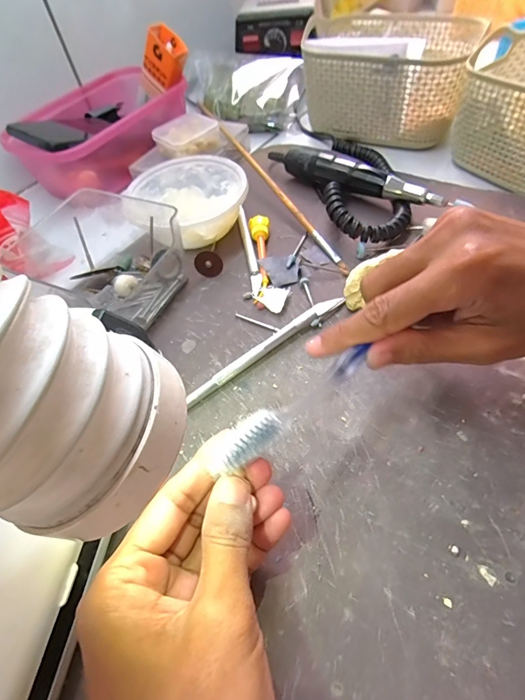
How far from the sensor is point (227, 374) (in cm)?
25.2

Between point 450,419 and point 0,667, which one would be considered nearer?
point 0,667

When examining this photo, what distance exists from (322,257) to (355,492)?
18.9 cm

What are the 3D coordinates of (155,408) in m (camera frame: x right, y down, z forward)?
(-0.030, 0.016, 0.107)

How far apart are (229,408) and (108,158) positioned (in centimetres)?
31.1

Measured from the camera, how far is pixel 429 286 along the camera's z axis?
176 mm

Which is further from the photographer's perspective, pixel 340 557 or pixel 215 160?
pixel 215 160

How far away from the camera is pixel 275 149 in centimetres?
43.2

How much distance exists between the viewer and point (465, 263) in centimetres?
16.6

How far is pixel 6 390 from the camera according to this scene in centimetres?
7.9

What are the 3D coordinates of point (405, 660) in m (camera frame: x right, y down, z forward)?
(0.062, 0.134, 0.165)

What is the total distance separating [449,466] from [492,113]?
0.975ft

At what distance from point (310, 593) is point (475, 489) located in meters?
0.101

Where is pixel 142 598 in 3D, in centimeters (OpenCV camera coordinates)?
(-4.3, 9.0, 13.9)

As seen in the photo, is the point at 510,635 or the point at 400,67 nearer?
the point at 510,635

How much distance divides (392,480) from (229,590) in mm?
114

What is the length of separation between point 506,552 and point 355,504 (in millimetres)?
73

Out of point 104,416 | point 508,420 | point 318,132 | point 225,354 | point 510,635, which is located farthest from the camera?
point 318,132

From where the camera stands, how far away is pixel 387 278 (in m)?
0.202

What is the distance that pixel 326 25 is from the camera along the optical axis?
432 mm

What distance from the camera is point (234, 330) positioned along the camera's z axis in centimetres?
28.3

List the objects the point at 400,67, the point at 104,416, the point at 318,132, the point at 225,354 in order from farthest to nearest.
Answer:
the point at 318,132
the point at 400,67
the point at 225,354
the point at 104,416

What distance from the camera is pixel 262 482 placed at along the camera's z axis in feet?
0.586
